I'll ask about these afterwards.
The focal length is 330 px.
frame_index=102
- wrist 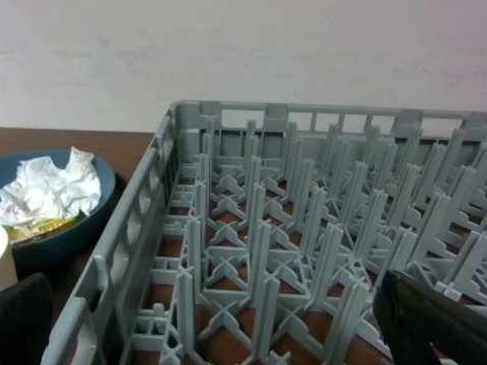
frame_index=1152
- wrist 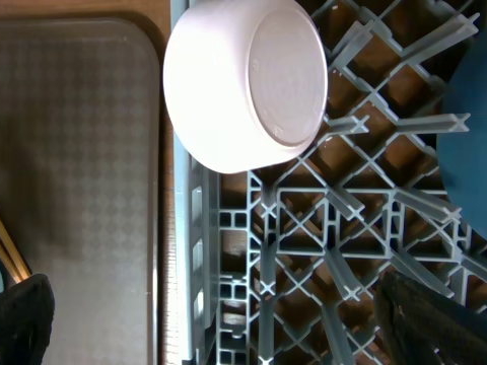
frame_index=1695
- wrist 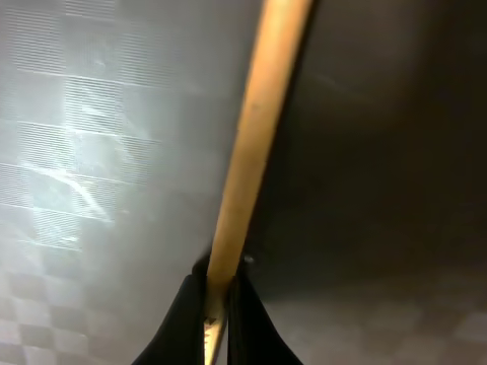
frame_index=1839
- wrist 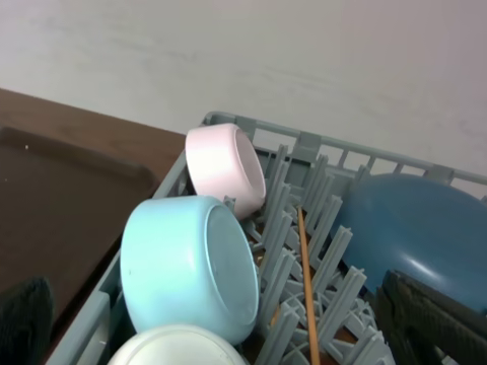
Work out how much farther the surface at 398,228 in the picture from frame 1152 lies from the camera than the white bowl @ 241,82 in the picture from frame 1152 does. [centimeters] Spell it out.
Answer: eleven centimetres
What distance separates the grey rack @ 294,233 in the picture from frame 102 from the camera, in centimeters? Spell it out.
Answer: thirty-eight centimetres
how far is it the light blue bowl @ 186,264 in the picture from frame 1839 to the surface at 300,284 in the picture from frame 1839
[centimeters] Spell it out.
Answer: nineteen centimetres
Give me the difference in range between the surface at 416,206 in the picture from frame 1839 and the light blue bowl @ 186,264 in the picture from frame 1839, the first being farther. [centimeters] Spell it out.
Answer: seventeen centimetres
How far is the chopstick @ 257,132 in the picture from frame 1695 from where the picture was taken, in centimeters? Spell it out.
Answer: seven centimetres
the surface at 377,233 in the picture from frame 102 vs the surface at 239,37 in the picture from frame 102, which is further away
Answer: the surface at 239,37 in the picture from frame 102
